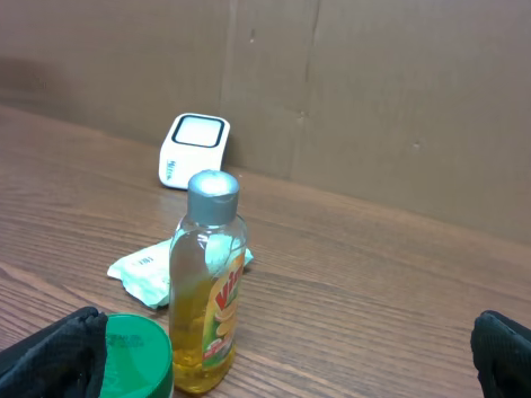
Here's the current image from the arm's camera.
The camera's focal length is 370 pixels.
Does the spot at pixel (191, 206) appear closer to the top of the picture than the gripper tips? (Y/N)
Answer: Y
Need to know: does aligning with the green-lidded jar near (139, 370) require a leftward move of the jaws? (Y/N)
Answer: Y
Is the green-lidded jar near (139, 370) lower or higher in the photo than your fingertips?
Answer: Lower
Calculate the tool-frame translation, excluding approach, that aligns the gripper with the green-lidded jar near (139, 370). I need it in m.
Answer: Left by 0.083 m; down by 0.091 m
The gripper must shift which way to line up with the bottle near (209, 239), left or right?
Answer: Left
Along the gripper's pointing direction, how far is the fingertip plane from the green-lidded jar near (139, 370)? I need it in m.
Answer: Around 0.061 m
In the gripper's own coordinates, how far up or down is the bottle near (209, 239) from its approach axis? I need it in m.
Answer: Down by 0.048 m
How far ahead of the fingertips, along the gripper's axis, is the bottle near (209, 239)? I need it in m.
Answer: Around 0.120 m
